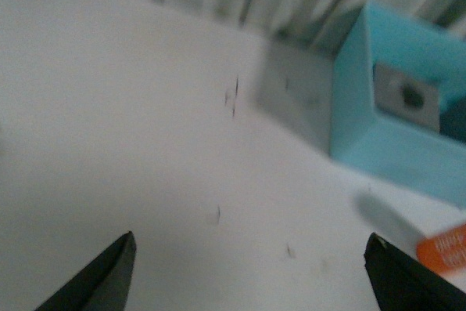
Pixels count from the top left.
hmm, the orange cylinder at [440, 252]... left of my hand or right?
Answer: Right
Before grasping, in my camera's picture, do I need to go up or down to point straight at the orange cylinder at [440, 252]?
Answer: Down
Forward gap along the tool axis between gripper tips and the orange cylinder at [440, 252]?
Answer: 6.9 in
